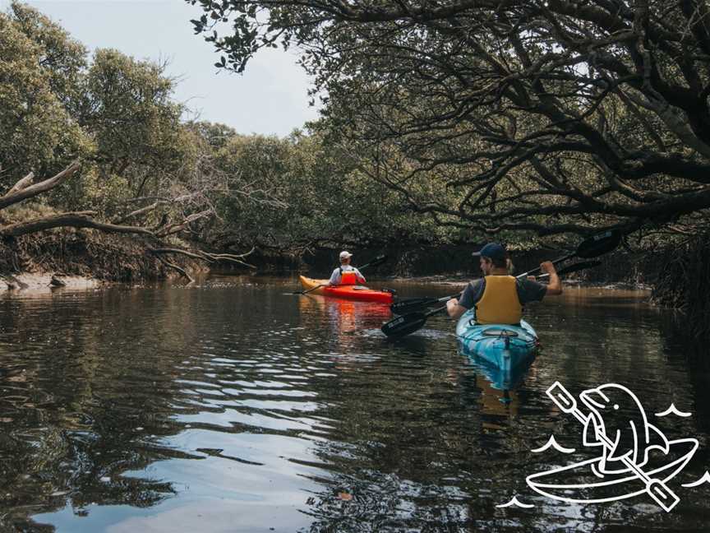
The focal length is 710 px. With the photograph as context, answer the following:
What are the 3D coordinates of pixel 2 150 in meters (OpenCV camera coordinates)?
(-11.92, -3.90, 24.14)

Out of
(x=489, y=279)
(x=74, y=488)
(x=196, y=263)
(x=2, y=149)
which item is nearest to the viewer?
(x=74, y=488)

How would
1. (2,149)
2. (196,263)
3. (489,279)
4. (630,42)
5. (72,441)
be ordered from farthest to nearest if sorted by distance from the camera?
(196,263) > (2,149) > (489,279) > (630,42) > (72,441)

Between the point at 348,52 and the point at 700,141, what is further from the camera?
the point at 348,52

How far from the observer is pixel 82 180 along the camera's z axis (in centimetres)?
2730

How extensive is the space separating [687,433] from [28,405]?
6023 mm

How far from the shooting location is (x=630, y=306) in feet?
66.0

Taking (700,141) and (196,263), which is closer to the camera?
(700,141)

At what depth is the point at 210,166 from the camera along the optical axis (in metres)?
26.2

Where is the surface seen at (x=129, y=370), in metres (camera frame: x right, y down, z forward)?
(-2.83, 1.30, 8.95)

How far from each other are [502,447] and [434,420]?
3.30ft

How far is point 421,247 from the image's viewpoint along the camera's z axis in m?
41.0

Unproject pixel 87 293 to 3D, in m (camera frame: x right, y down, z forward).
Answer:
(-8.66, 0.86, 23.14)

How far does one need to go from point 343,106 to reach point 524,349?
5.75 meters

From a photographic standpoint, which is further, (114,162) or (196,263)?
(196,263)

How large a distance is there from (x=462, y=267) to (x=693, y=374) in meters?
30.1

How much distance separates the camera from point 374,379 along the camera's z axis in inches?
338

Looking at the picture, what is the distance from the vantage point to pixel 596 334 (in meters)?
13.5

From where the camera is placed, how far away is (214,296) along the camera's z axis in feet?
73.2

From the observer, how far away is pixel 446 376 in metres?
8.86

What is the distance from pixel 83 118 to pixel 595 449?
94.8 feet

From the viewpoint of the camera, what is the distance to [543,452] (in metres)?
5.41

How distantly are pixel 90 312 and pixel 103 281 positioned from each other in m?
13.0
